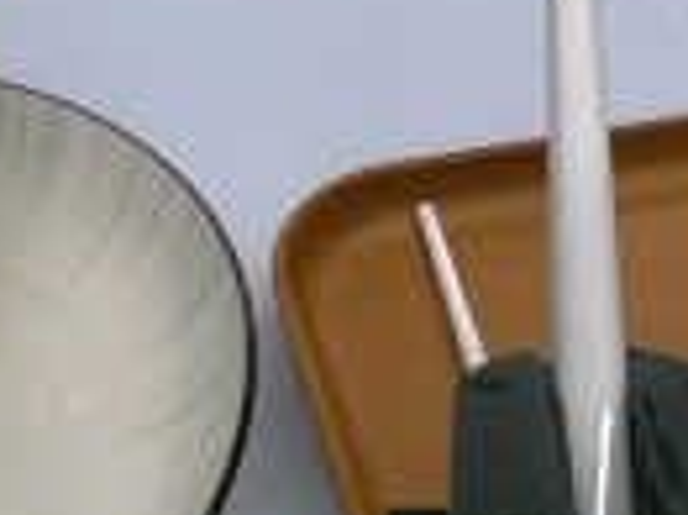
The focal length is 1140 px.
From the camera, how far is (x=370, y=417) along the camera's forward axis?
0.22m

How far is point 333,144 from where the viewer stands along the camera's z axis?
11.42 inches

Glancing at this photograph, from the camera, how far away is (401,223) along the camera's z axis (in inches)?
10.35

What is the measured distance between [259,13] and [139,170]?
110 millimetres

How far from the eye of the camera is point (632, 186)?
0.896 ft

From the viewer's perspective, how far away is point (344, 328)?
0.24 m

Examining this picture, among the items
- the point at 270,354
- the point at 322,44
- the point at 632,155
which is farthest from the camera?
the point at 322,44

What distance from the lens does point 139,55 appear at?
1.041 ft

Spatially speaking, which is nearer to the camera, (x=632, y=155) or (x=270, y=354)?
(x=270, y=354)

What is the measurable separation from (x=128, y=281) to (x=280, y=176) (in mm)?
58

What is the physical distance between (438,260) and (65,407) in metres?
0.08

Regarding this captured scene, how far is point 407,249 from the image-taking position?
25.7 centimetres

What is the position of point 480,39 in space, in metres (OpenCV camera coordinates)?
(0.039, -0.060, 0.325)

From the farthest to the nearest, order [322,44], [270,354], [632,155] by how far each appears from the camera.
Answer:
1. [322,44]
2. [632,155]
3. [270,354]

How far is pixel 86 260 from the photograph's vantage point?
243 millimetres

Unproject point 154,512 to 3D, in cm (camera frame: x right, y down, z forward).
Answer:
(-3.2, 4.3, 19.3)

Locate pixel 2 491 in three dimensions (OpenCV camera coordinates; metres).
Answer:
(-0.060, 0.042, 0.206)

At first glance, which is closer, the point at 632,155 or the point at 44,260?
the point at 44,260

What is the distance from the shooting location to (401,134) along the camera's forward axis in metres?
0.29

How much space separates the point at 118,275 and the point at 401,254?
6.1cm

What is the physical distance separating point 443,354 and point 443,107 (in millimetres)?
90

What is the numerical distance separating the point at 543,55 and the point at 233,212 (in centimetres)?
10.5
